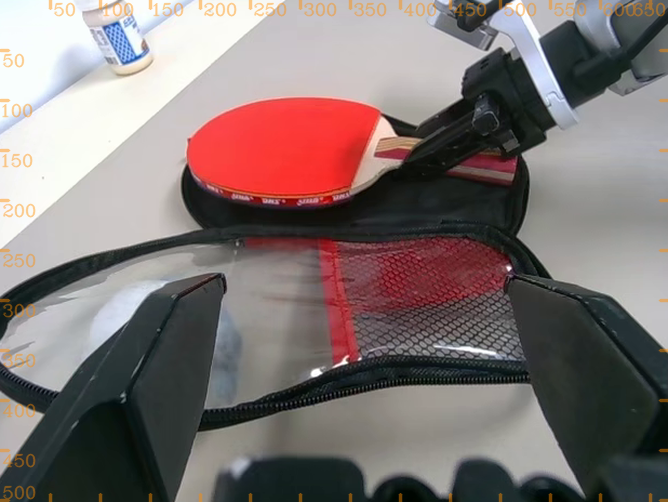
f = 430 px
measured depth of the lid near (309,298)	24.4 cm
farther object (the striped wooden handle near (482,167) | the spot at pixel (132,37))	the spot at pixel (132,37)
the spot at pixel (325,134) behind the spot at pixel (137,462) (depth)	27.6 cm
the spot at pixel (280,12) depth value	64.4 cm
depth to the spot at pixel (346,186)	29.2 cm
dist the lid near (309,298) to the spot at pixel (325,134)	15.3 cm
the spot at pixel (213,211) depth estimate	32.0 cm
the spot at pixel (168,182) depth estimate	36.6 cm
